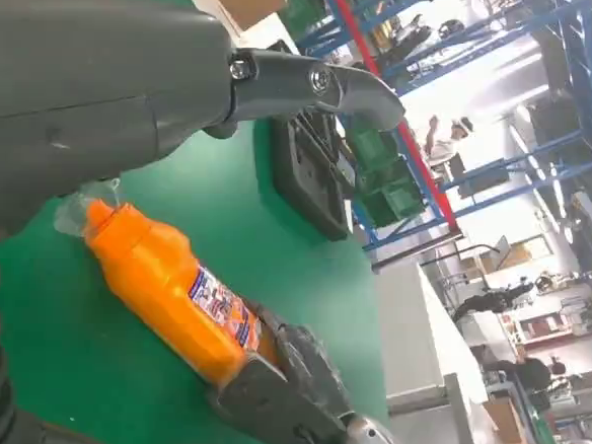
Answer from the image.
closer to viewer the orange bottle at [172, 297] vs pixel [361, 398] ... The orange bottle at [172, 297]
